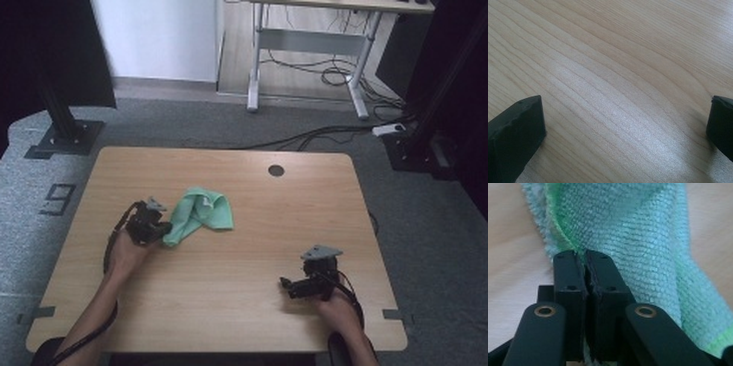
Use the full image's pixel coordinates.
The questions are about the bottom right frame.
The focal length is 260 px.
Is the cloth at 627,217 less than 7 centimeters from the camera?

Nope

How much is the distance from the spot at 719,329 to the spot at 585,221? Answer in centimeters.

6.5 centimeters

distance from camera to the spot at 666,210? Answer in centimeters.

10.7 centimeters

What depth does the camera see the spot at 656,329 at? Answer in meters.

0.070 meters

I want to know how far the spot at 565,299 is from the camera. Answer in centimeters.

7.8 centimeters

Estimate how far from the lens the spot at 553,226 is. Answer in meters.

0.104 meters

